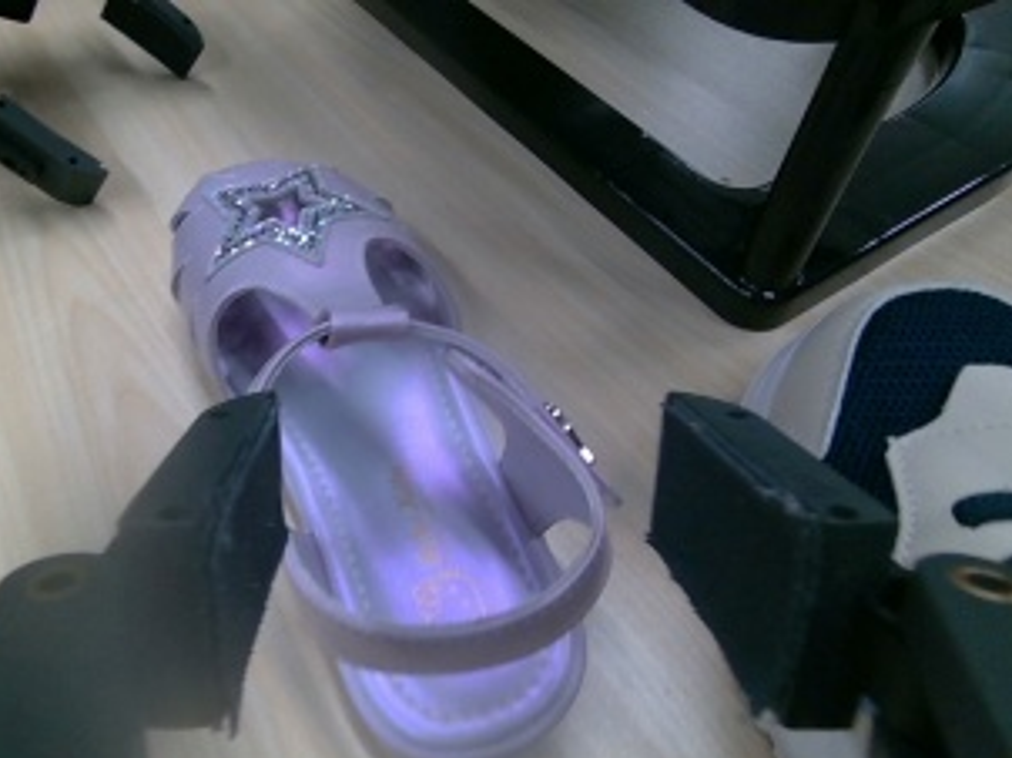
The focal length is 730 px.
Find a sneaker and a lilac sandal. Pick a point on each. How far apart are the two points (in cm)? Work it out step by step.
Sneaker: at (936, 394), depth: about 14.5 cm
Lilac sandal: at (387, 360), depth: about 16.2 cm
Difference in the image plane: about 11.1 cm
Depth difference = 16.2 - 14.5 = 1.7 cm
Straight-line distance = sqrt(difference in the image plane^2 + depth difference^2) = sqrt(11.1^2 + 1.7^2) = 11.2 cm
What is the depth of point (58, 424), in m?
0.214
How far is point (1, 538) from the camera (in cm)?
19.5
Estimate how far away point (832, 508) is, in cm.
7.2
